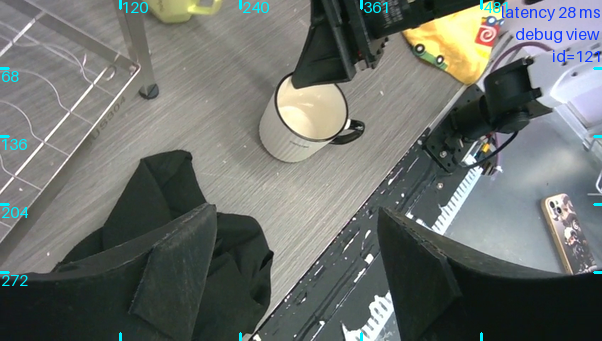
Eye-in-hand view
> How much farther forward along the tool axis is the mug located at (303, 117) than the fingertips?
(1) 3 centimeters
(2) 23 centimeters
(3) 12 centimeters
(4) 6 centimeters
2
